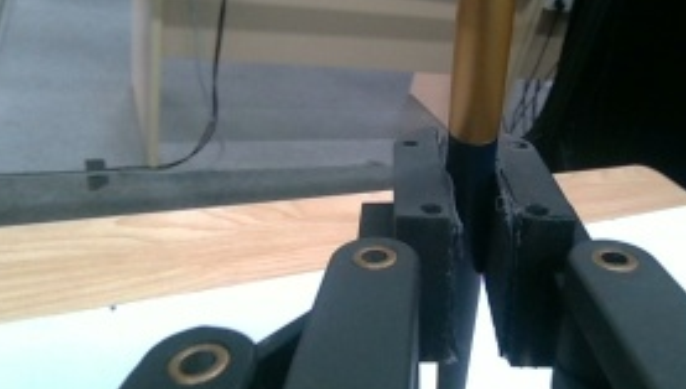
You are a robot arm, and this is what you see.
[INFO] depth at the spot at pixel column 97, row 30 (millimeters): 2419
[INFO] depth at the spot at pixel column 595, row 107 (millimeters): 1390
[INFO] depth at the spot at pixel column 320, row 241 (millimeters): 396
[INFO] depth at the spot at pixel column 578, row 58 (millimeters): 1375
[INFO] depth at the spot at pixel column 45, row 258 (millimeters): 340
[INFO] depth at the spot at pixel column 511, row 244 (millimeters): 80
